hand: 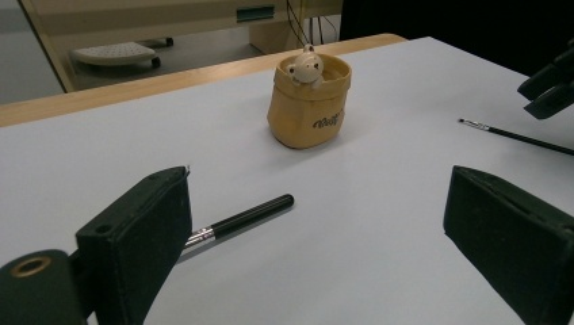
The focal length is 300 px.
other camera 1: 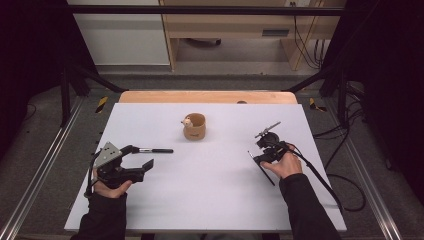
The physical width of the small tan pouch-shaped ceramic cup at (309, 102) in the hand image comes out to 7.5 centimeters.
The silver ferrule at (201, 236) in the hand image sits 21.8 centimeters from the camera.
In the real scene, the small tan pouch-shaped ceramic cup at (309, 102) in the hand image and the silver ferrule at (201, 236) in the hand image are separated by 15.4 centimeters, point to point.
